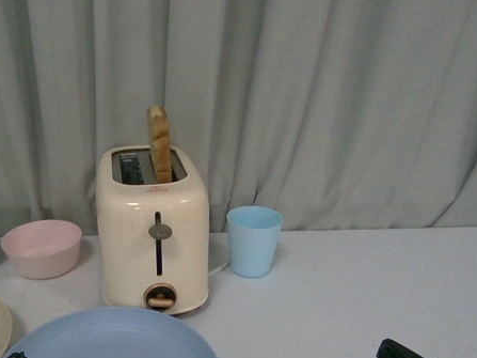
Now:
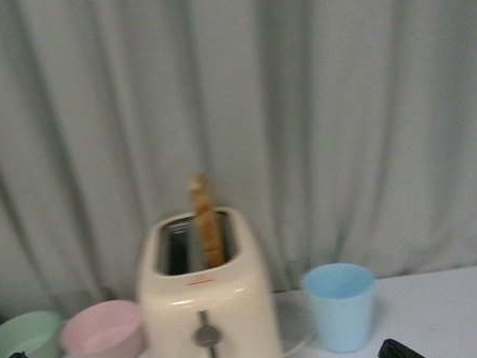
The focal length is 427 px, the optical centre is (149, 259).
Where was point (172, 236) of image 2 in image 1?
[121, 162]
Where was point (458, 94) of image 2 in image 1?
[359, 86]
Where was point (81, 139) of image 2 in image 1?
[52, 55]
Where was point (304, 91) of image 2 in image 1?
[252, 55]
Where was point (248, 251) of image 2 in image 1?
[193, 175]
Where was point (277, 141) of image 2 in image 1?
[223, 95]
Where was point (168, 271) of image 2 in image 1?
[123, 183]
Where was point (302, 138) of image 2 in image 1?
[243, 96]
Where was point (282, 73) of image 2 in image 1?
[237, 36]
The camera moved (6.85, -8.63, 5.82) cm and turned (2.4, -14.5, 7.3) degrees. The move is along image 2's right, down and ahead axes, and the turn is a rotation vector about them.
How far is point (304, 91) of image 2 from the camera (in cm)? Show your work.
Match in image 1: (252, 55)
Lens distortion: small
With the camera's turn undone = (252, 55) rotated by (-2.4, 14.5, -7.3) degrees = (344, 40)
Shift in y = 40 - 91 = -51 px
Pixels from centre = 40 - 259 = -219 px
Depth = (focal length * move down - pixels from centre * move ahead) / shift = (427 * (-8.63) - (-219) * 5.82) / (-51) = (-3685.01 - (-1274.58)) / (-51) = -2410.43 / (-51) = 47.3 cm
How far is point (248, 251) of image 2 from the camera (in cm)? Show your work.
Match in image 1: (193, 175)
Lens distortion: small
With the camera's turn undone = (193, 175) rotated by (-2.4, 14.5, -7.3) degrees = (296, 177)
Shift in y = 177 - 251 = -74 px
Pixels from centre = 177 - 259 = -82 px
Depth = (focal length * move down - pixels from centre * move ahead) / shift = (427 * (-8.63) - (-82) * 5.82) / (-74) = (-3685.01 - (-477.24)) / (-74) = -3207.77 / (-74) = 43.3 cm
